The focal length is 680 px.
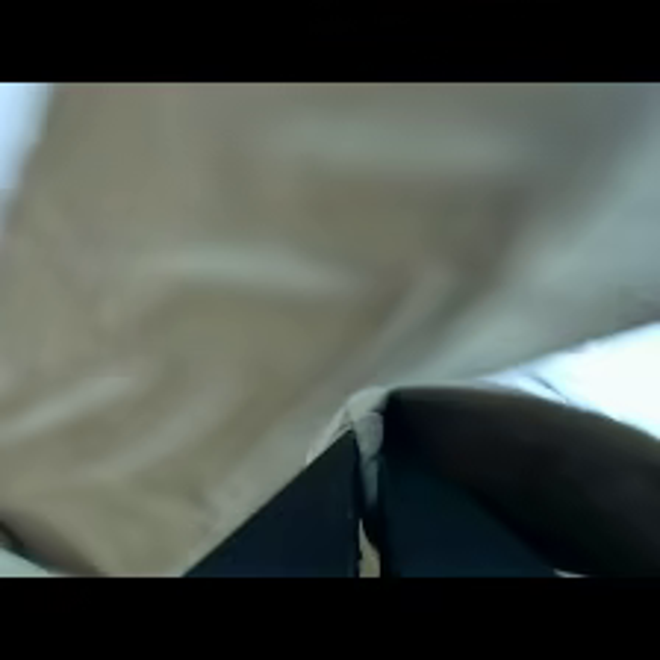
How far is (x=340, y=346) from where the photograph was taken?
1.141ft

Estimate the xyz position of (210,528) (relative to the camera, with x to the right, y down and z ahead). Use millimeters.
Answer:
(-52, 107, 443)

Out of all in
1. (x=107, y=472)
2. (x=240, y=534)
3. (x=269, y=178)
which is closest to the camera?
(x=240, y=534)

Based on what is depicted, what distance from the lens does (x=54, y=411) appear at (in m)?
0.520

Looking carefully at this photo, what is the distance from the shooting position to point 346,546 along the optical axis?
4.43 inches

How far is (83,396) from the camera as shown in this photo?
493 millimetres

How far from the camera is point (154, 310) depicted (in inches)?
16.70

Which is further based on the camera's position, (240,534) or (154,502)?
(154,502)

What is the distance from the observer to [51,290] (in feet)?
1.593

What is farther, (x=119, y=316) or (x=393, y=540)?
(x=119, y=316)

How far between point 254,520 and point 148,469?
0.368 m

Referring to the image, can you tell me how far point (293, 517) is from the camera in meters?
0.117

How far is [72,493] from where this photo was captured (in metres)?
0.537

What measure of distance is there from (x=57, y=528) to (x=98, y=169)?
1.000ft

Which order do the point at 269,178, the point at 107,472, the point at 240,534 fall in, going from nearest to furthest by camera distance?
the point at 240,534 < the point at 269,178 < the point at 107,472

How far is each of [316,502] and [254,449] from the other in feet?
0.920

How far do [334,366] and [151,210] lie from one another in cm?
15.1

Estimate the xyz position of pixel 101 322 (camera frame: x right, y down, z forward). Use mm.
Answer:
(-128, -29, 459)

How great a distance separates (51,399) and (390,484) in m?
0.437

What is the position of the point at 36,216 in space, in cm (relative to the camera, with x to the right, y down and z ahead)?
(-17.8, -10.5, 47.6)

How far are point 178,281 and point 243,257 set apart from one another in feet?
0.177

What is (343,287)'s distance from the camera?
34.0cm

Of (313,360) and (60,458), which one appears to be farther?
(60,458)
